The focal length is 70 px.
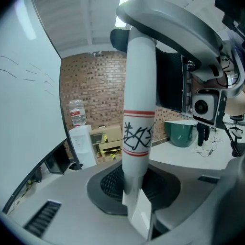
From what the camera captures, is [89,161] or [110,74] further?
[110,74]

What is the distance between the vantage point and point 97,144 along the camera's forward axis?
131.2cm

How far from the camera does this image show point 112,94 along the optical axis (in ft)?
4.680

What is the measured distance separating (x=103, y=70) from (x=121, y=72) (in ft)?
1.285

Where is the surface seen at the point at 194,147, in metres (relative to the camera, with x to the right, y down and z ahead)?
(1.668, 0.633, 1.179)

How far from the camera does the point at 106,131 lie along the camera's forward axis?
118.1 centimetres

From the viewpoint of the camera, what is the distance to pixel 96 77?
1314 mm

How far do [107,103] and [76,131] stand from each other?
0.777 metres

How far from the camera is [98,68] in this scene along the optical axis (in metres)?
1.284

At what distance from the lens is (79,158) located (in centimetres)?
112.1

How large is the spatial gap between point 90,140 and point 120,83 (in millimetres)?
1262

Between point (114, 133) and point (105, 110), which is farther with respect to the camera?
point (105, 110)

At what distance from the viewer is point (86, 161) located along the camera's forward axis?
1.142m

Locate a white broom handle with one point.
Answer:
(137, 120)

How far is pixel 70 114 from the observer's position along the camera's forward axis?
4.399ft

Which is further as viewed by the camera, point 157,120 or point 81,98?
point 157,120

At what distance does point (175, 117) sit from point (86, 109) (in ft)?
7.608

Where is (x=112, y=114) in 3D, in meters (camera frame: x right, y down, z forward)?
(-0.214, -0.172, 1.487)
